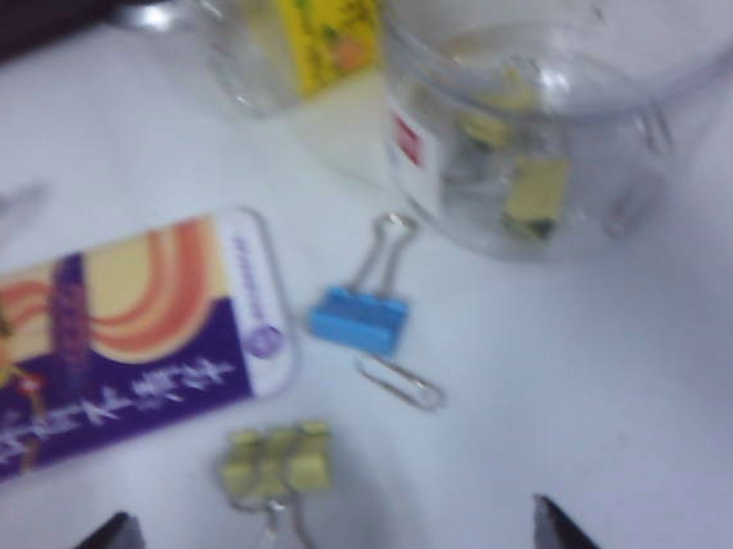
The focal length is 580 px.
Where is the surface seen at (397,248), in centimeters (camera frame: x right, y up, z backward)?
(1.0, 0.8, -18.6)

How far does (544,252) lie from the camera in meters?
0.18

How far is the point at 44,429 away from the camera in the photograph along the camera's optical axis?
0.16 m

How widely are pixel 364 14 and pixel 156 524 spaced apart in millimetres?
169

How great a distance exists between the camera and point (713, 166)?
189 millimetres

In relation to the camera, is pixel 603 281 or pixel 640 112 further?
pixel 603 281

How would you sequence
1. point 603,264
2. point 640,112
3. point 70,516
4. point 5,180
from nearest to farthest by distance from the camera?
point 640,112 → point 70,516 → point 603,264 → point 5,180

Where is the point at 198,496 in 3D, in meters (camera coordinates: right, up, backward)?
(-0.044, -0.058, -0.154)

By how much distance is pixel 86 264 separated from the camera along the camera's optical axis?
191 mm

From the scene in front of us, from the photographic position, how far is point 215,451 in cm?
15.9

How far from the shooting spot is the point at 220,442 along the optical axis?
16.1 centimetres

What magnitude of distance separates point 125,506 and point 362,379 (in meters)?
0.07

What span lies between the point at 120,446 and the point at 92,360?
27 mm

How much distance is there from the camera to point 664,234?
0.584 feet

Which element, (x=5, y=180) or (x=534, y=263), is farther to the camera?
(x=5, y=180)

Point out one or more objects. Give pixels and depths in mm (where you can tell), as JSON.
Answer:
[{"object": "purple card", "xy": [124, 345], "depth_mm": 174}, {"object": "round transparent plastic box", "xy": [686, 148]}, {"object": "blue clip", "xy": [358, 319], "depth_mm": 164}]

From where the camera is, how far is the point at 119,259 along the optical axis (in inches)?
7.51

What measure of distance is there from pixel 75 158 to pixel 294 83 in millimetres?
87
